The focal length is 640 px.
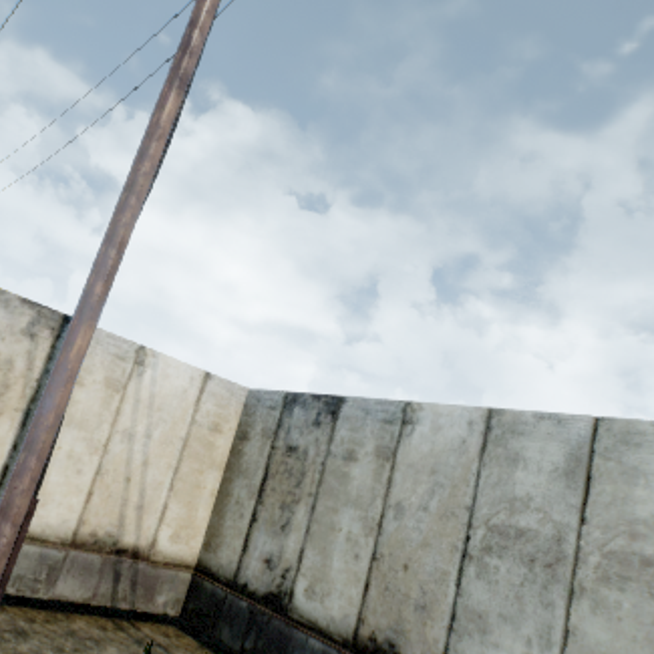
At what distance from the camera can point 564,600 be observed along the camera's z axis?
6026 mm

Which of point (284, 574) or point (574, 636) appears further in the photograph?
point (284, 574)

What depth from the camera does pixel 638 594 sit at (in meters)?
5.62

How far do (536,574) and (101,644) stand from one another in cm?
523

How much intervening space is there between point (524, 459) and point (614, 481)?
3.09 feet

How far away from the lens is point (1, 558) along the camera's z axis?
478 cm

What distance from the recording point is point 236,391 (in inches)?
420

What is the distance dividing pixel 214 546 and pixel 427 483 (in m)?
4.06

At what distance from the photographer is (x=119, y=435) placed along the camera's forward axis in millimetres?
9291

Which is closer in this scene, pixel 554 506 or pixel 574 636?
pixel 574 636

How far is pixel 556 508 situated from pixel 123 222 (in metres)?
4.88

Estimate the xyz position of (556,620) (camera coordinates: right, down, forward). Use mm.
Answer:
(2072, 2670, 6011)

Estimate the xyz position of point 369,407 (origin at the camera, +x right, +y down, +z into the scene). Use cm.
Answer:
(55, 108, 868)

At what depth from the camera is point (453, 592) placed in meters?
6.83

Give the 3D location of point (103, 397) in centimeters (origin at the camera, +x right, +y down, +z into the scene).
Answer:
(-322, 102, 914)

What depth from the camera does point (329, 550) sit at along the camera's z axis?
8248mm

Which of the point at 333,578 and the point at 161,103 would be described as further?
the point at 333,578

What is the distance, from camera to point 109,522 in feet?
30.0

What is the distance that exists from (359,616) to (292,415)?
3.11m

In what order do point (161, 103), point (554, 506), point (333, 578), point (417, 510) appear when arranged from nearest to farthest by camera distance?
1. point (161, 103)
2. point (554, 506)
3. point (417, 510)
4. point (333, 578)

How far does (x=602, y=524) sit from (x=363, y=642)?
3.06 m

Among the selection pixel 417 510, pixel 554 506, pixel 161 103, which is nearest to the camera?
pixel 161 103

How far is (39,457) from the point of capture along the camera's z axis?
498 cm
